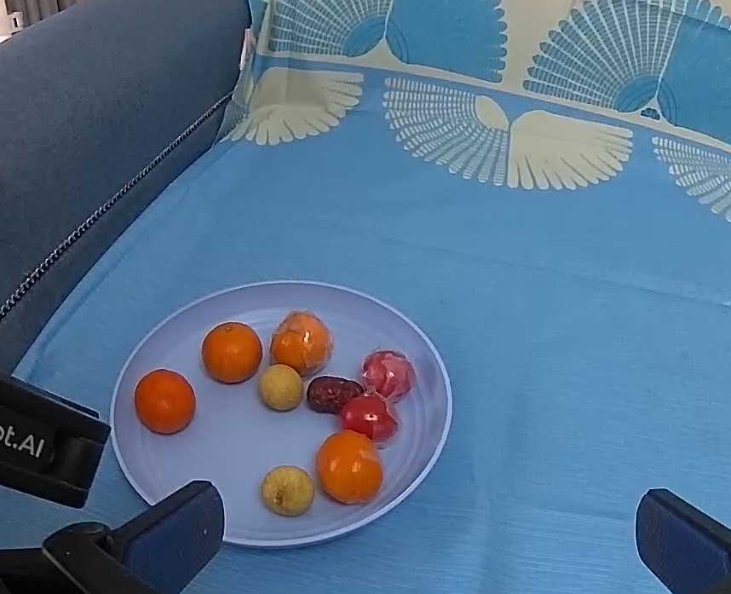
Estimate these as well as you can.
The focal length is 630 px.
From the lens, the spot at (619, 75) is about 64cm away.
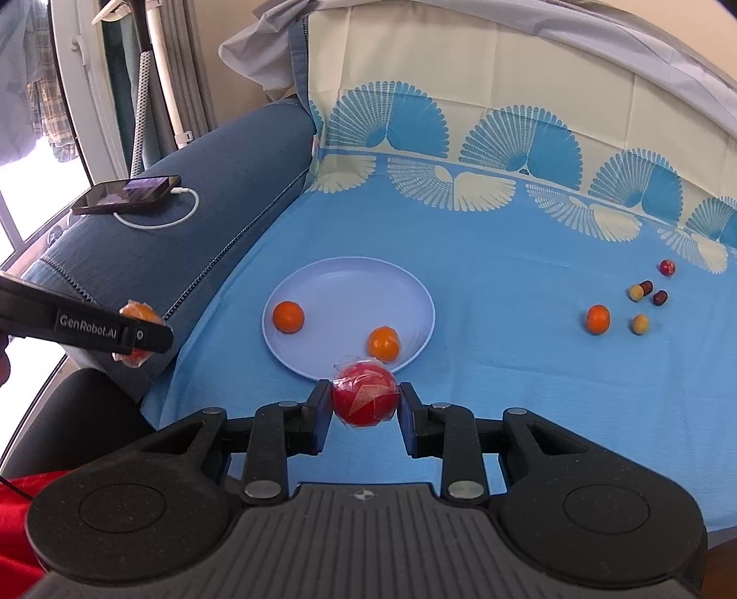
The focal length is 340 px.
From the lens, the spot at (572, 179) is about 62cm away.
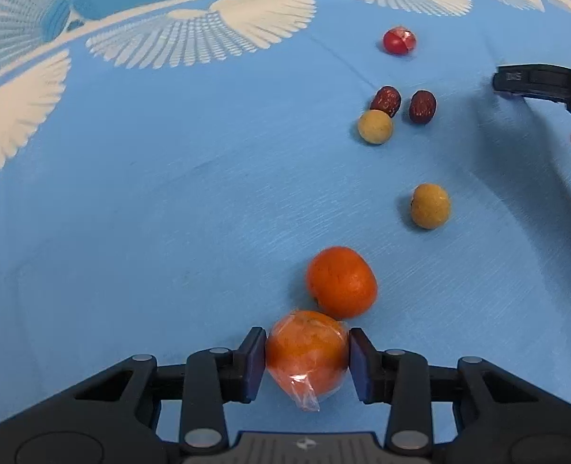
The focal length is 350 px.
From the lens, the spot at (40, 391) is about 15cm away.
